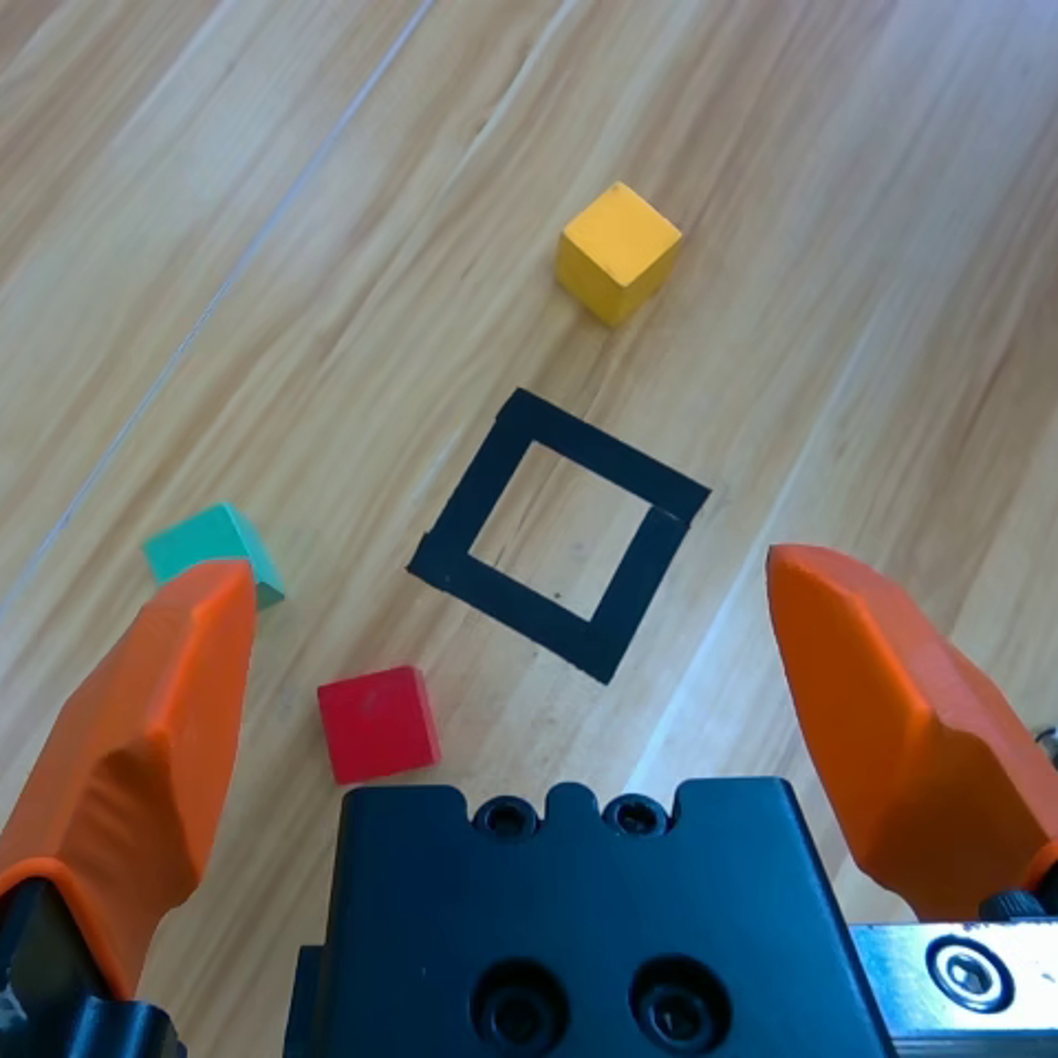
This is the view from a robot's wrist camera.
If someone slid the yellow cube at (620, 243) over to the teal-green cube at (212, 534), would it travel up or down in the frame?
down
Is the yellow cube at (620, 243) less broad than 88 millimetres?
Yes
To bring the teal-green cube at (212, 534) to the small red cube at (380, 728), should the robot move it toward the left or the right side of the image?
right
